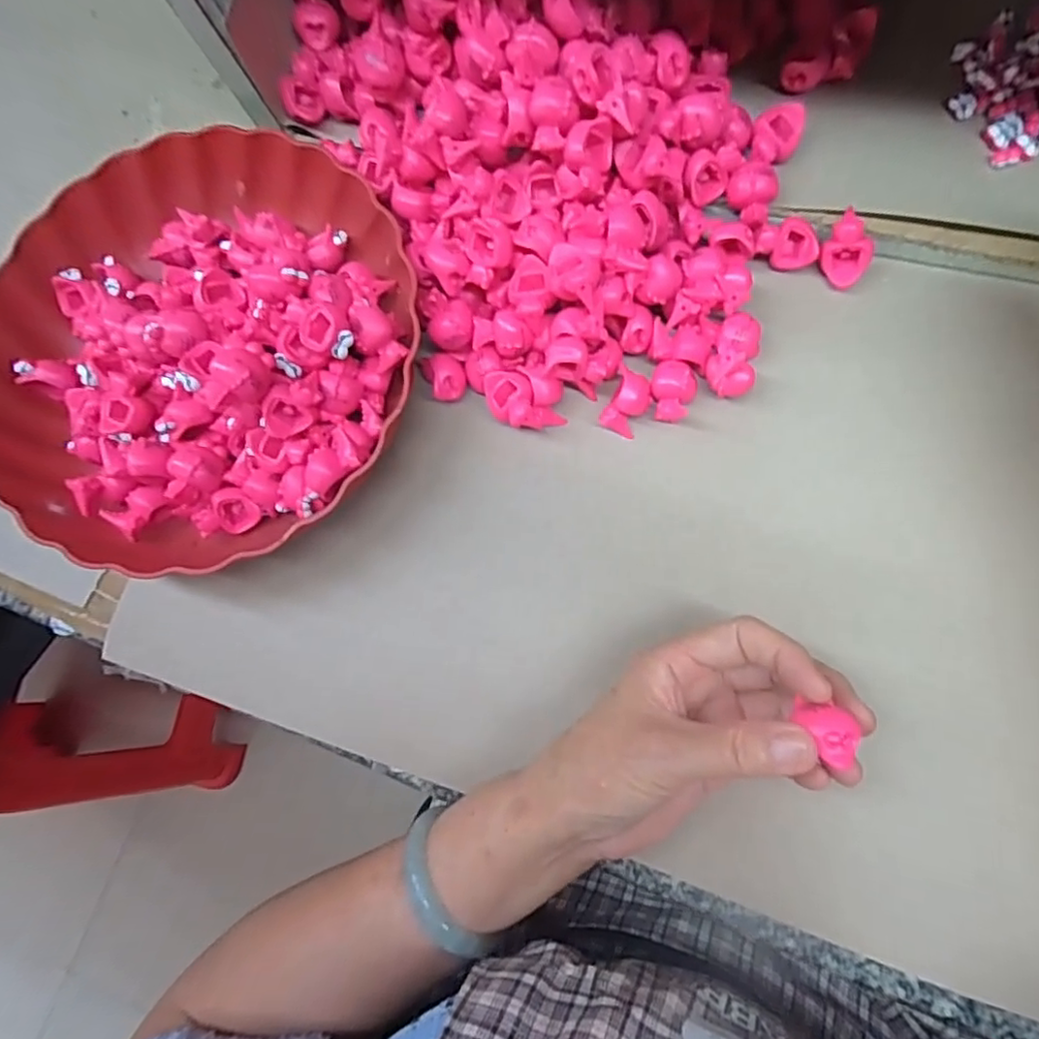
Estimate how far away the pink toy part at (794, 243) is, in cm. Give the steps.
Edge pixels: (794, 216), (794, 270)
True size ≈ 2.9 cm
Apparent size = 270 - 216 = 54 px
Focal length ≈ 600 px
Distance from the camera = focal length * true size / apparent size = 600 * 2.9 / 54 = 32.2 cm
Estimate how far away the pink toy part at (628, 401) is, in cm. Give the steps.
Edge pixels: (640, 373), (614, 432)
True size ≈ 3.4 cm
Apparent size = sqrt((640 - 614)^2 + (432 - 373)^2) = 64 px
Distance from the camera = focal length * true size / apparent size = 600 * 3.4 / 64 = 31.9 cm
